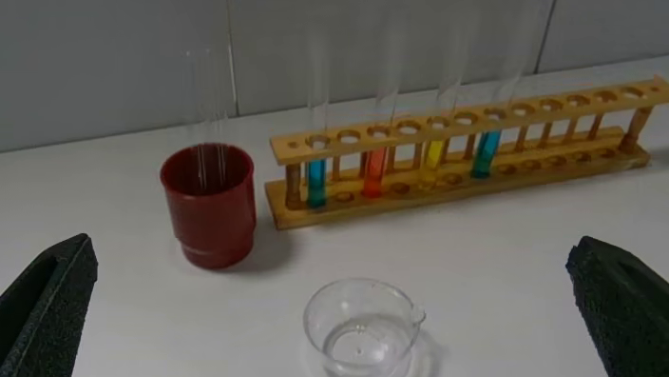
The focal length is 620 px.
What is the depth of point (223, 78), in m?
0.72
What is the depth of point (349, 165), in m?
0.67
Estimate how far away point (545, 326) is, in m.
0.51
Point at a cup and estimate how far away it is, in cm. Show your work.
Pixel: (206, 174)
Opposite edges: (200, 145), (230, 265)
Apparent span = sqrt((230 - 200)^2 + (265 - 145)^2) = 124 px
Actual span: about 11.1 cm
Distance from the camera = focal length * actual span / apparent span = 620 * 11.1 / 124 = 55.5 cm
